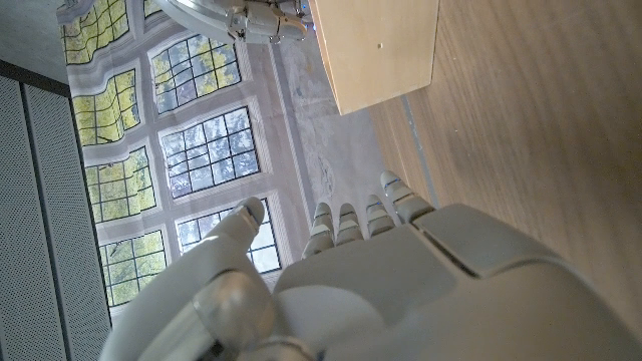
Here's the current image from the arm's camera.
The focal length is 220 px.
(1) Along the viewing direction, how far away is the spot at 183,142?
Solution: Along the camera's viewing axis, the spot at 183,142 is 621 mm out.
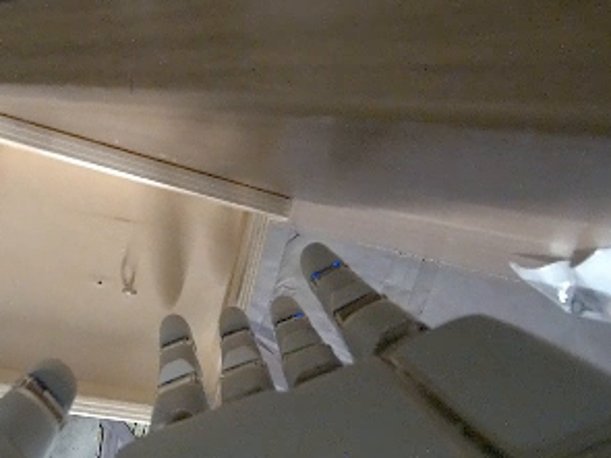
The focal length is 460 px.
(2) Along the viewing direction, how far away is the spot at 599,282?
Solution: Along the camera's viewing axis, the spot at 599,282 is 160 mm out.
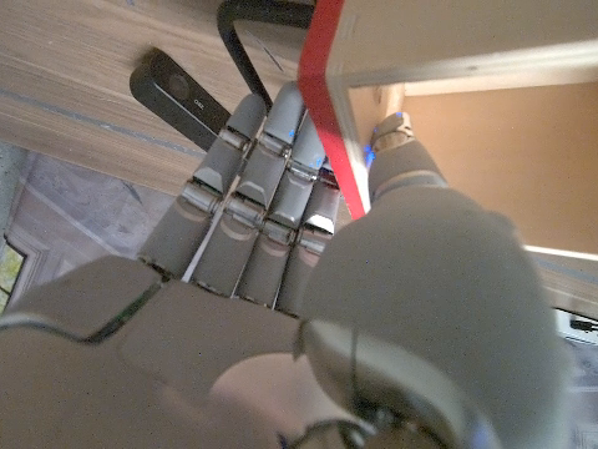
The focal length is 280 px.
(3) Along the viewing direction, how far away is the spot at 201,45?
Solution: Along the camera's viewing axis, the spot at 201,45 is 210 mm out.
